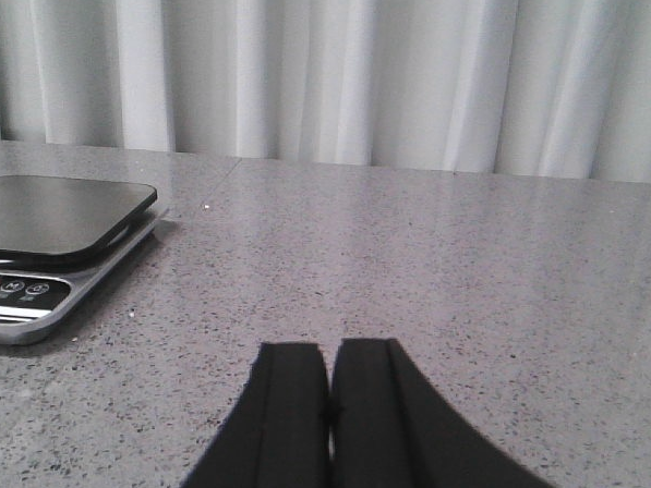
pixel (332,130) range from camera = 27.3in
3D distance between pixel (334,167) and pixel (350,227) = 8.4in
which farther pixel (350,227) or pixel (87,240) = Pixel (350,227)
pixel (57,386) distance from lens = 10.3in
